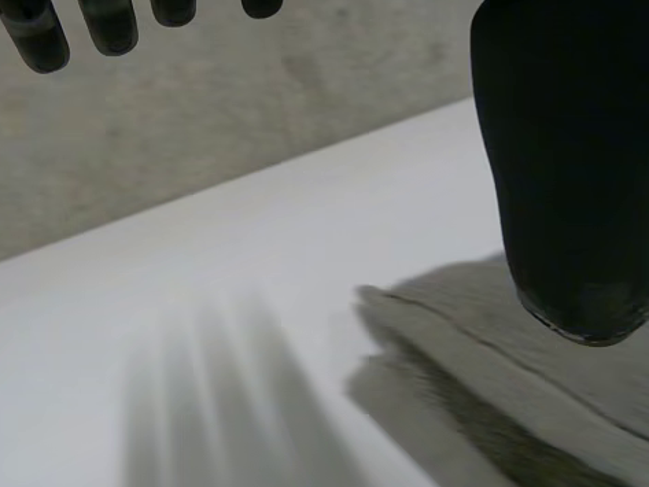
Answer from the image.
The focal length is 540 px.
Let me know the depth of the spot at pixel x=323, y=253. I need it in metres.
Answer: 0.478 metres.
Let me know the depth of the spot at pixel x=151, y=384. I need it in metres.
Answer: 0.376 metres.
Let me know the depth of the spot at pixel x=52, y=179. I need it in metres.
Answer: 0.589 metres.
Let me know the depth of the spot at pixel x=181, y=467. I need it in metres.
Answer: 0.303 metres.
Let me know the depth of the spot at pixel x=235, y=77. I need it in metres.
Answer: 0.637 metres.
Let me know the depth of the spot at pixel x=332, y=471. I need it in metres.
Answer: 0.280 metres.
